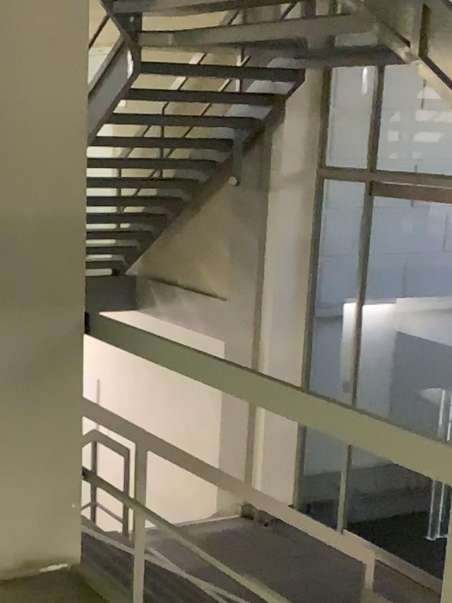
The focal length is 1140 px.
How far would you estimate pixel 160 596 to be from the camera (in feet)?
11.2

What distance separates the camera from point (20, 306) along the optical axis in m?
3.61

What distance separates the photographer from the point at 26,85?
11.6 ft

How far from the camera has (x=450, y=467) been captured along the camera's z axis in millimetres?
2355

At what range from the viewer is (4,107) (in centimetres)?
351

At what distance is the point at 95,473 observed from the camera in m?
3.80

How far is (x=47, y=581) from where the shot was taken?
3762mm
